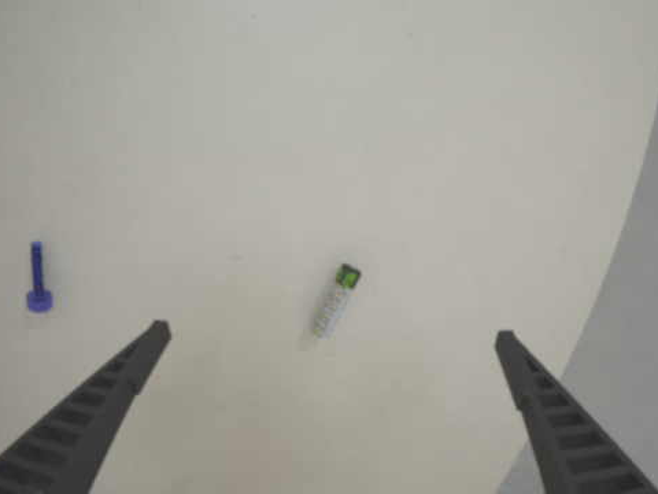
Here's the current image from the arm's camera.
I want to know how far the bolt at pixel (39, 294) is from the camera. Give it in mm. Digits only.
Answer:
236
What is the depth value of the battery at pixel (335, 301)? Give it in mm. Digits only.
Answer:
270
What's the distance to pixel (315, 114) from the camera position? Give it in mm. Digits only.
Answer:
239
Would you say pixel (254, 368) sits under 500 millimetres away from the camera? (yes/no)
Answer:
Yes.
What's the camera depth reading for pixel (144, 231)? Give it in mm. Digits only.
Answer:
247
how far pixel (3, 155) from the bolt at pixel (39, 294)
Give it in mm. Digits only.
Answer:
91
Pixel (259, 161) — depth? Give it in mm. Digits only.
Answer:
244
